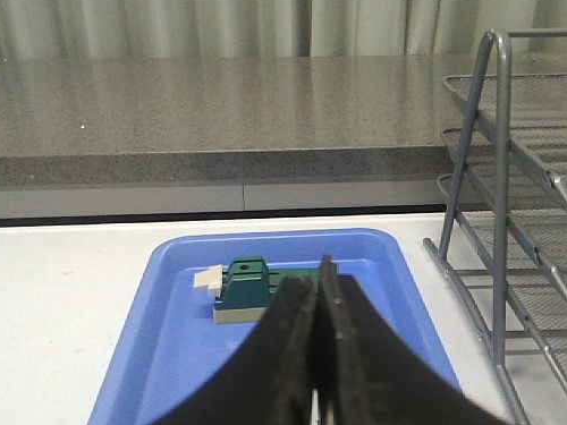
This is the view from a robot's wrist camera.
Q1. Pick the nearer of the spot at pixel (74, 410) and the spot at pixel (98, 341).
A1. The spot at pixel (74, 410)

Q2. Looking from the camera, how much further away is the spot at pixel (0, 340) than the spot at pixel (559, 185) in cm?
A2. 18.6cm

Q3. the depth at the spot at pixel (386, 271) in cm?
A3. 57.5cm

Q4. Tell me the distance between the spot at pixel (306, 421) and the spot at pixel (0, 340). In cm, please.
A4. 51.8cm

